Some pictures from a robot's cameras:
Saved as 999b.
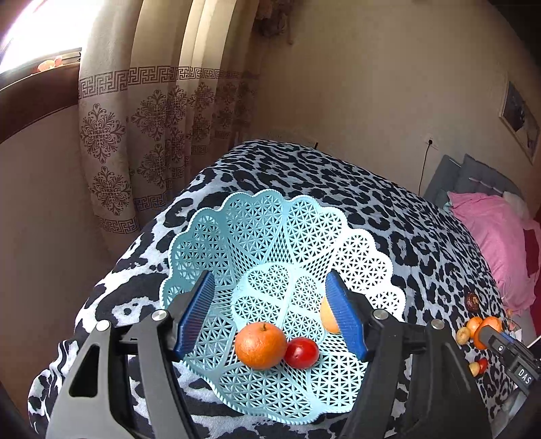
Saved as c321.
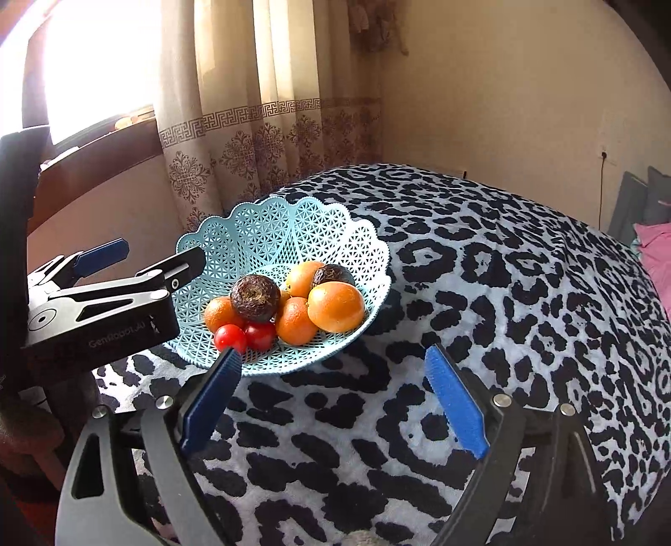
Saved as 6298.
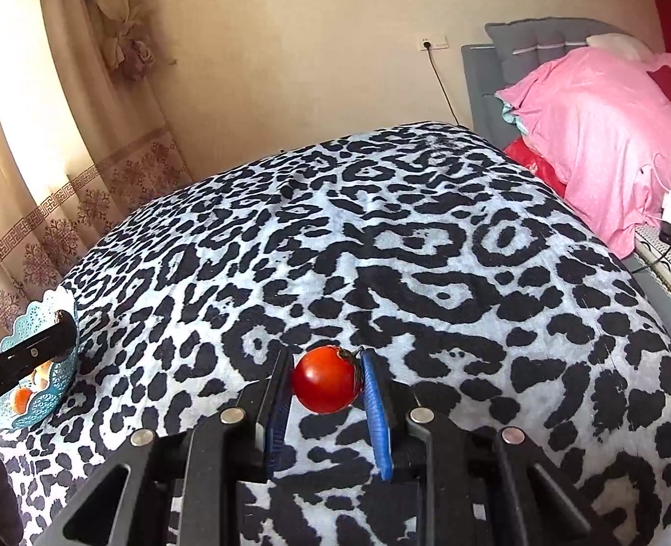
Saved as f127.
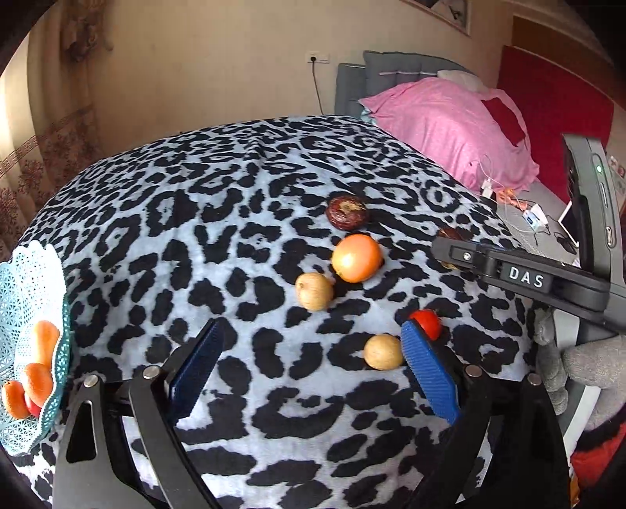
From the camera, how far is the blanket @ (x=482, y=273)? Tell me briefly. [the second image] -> 26.1 cm, roughly.
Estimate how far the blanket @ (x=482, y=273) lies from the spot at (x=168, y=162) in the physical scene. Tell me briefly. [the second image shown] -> Roughly 73.2 cm.
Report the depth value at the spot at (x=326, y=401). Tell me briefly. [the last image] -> Roughly 13.4 cm from the viewpoint.
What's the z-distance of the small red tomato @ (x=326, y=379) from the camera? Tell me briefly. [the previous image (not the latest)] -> Looks like 10.8 cm.
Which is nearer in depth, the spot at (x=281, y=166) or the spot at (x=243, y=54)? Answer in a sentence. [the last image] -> The spot at (x=281, y=166) is closest.
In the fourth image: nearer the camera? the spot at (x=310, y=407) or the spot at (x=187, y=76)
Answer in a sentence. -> The spot at (x=310, y=407) is closest.
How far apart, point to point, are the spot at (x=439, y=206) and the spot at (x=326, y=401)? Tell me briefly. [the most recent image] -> ~27.2 cm
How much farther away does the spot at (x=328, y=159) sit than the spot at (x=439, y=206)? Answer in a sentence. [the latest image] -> That's about 5.0 cm.
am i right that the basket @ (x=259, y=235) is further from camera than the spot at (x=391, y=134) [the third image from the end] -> No
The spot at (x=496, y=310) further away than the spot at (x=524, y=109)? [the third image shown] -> No
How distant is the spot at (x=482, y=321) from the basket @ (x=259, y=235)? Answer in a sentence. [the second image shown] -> The distance is about 26.2 cm.
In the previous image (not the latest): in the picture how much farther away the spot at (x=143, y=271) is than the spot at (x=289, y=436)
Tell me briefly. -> Just about 18.6 cm.
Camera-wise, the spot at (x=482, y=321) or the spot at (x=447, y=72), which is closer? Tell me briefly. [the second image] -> The spot at (x=482, y=321).
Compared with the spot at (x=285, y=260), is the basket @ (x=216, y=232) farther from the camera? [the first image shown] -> No
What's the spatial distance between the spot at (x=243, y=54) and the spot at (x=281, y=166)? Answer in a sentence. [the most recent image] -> I get 144.6 cm.
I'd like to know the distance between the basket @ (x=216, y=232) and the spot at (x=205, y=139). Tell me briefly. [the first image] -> About 91.5 cm.
